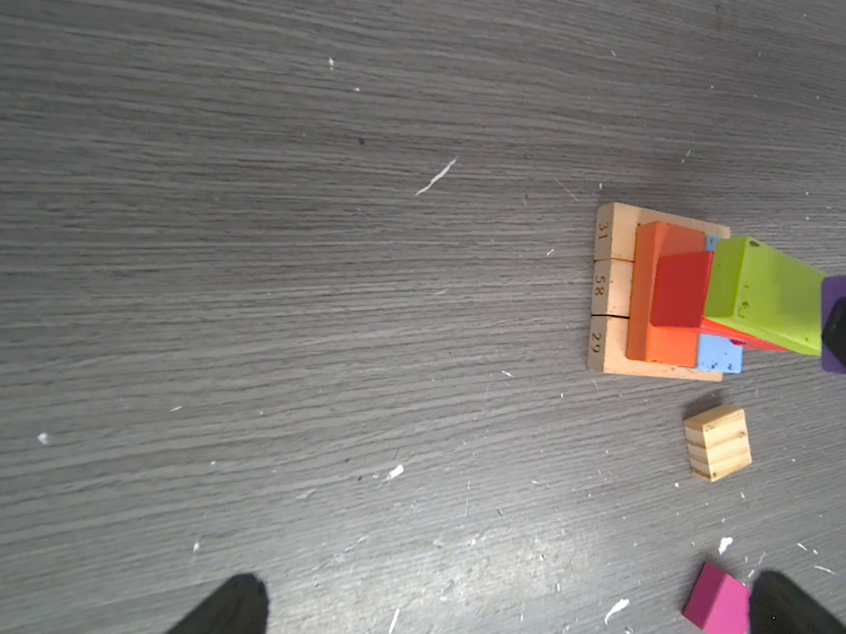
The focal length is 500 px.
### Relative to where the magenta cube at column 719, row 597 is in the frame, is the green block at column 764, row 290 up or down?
Up.

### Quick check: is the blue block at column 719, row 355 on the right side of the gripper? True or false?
True.

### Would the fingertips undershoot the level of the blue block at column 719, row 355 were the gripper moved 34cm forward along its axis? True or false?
False.

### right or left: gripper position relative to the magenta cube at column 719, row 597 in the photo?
Left.

